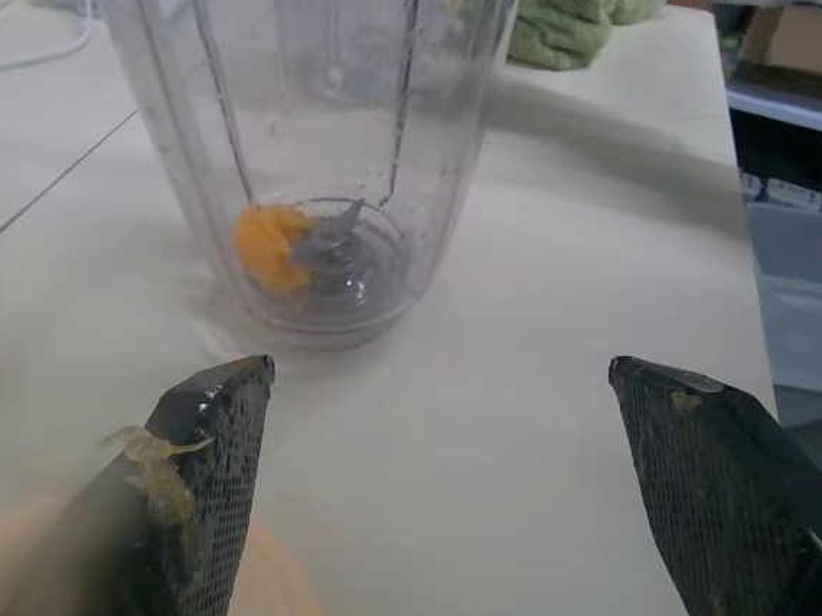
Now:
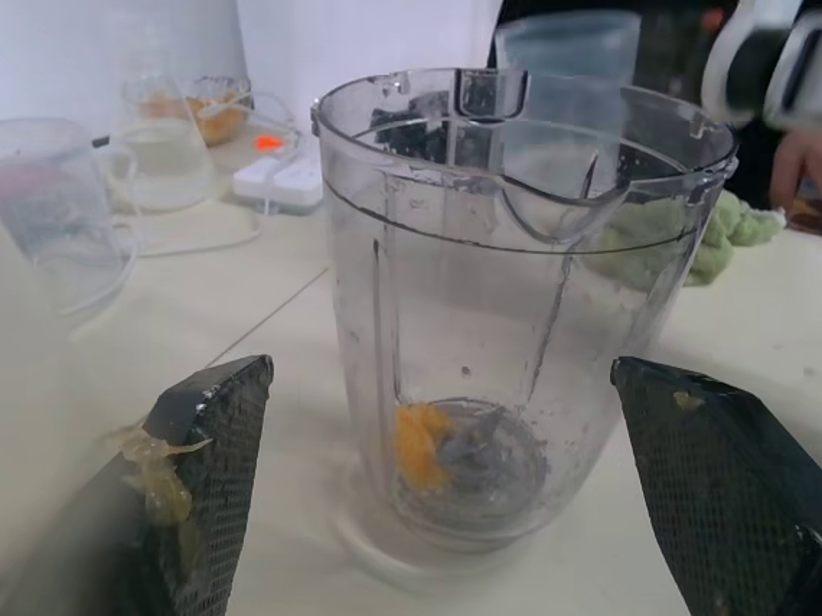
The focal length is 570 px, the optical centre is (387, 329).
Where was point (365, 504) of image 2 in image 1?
[227, 315]
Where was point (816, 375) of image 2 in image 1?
[683, 148]
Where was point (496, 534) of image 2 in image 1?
[363, 326]
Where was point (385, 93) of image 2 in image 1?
out of view
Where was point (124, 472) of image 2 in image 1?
on the gripper
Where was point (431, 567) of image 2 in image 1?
[300, 366]
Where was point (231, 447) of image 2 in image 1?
on the gripper
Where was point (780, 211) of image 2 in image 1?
out of view
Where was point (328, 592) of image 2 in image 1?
hidden
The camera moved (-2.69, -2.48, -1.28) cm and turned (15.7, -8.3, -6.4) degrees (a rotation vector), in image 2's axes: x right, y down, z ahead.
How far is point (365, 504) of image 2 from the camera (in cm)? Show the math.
In image 1: (227, 315)
Lens distortion: small
Without the rotation = (227, 315) rotated by (-15.7, 8.3, 6.4) degrees = (304, 459)
Disparity in x = 304 - 365 = -61 px
Pixels from centre = 304 - 387 = -83 px
Depth = (focal length * move right - pixels from centre * move ahead) / disparity = (570 * (-2.69) - (-83) * (-1.28)) / (-61) = (-1533.3 - 106.24) / (-61) = -1639.54 / (-61) = 26.9 cm
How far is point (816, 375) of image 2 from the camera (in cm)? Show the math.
In image 1: (683, 148)
Lens distortion: too large to triangulate
Depth ≈ 36.4 cm
